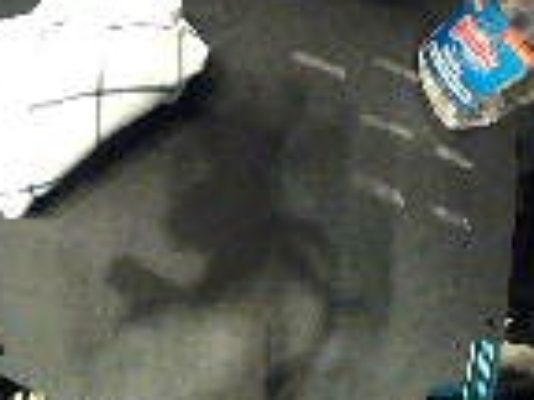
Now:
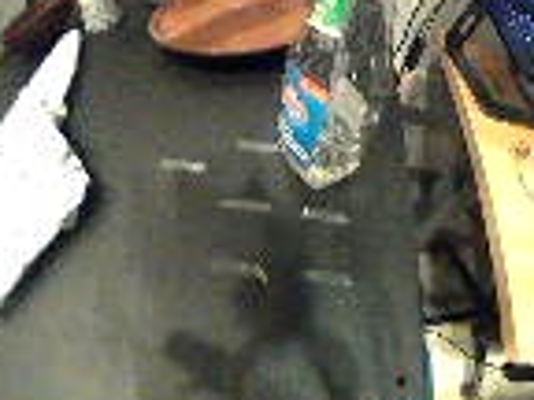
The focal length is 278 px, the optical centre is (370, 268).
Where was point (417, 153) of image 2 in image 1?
hidden
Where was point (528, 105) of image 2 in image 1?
out of view
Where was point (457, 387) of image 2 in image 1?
hidden
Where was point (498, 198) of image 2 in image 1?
out of view
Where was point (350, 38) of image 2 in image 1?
out of view
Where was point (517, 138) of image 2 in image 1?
out of view
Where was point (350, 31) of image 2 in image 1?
out of view
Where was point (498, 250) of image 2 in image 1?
out of view
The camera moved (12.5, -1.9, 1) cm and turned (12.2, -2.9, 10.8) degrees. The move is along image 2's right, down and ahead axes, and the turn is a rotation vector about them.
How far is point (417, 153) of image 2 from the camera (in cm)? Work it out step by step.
In image 1: hidden, so can't triangulate
Depth ≈ 106.9 cm
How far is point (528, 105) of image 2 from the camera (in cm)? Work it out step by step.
In image 1: out of view, so can't triangulate
Depth ≈ 53.3 cm
